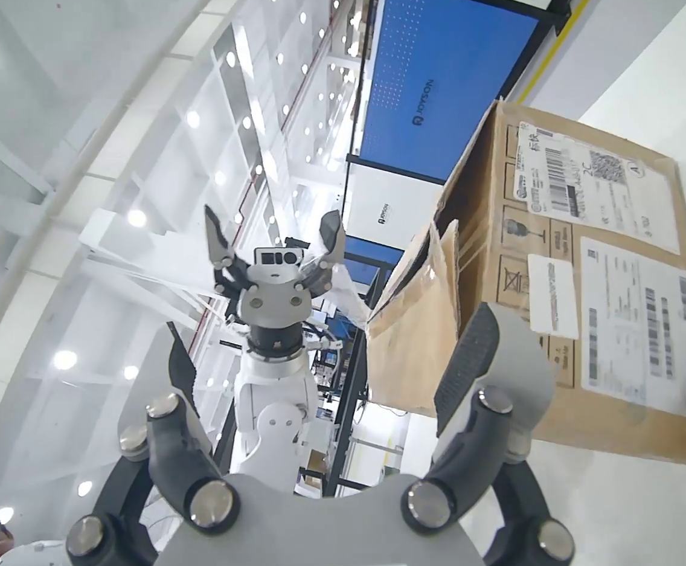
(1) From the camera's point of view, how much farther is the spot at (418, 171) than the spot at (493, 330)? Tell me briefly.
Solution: Roughly 2615 mm.
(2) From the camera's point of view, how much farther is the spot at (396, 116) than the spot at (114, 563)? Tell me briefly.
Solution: Roughly 2246 mm.
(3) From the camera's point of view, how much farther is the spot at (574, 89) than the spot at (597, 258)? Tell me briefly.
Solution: Roughly 1200 mm.
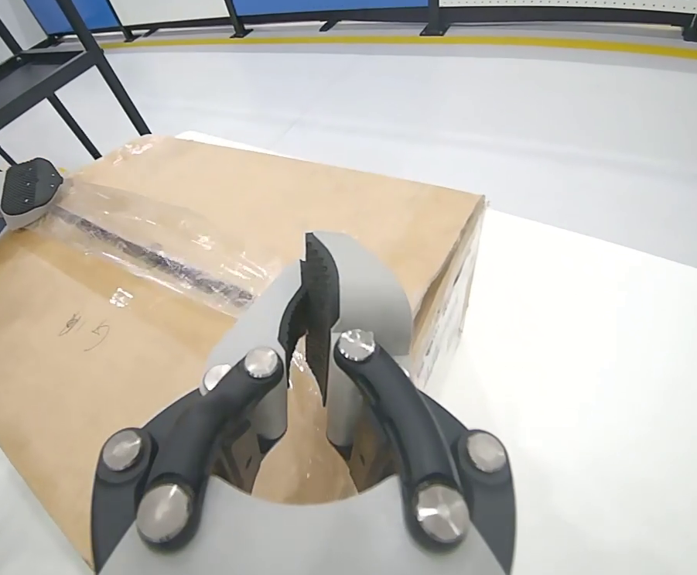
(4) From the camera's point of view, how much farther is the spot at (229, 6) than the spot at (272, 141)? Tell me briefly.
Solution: Roughly 636 mm.
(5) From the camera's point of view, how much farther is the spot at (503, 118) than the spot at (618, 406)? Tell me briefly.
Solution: Roughly 1117 mm.
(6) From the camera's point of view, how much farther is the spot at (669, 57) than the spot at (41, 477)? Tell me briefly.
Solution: Roughly 1303 mm.
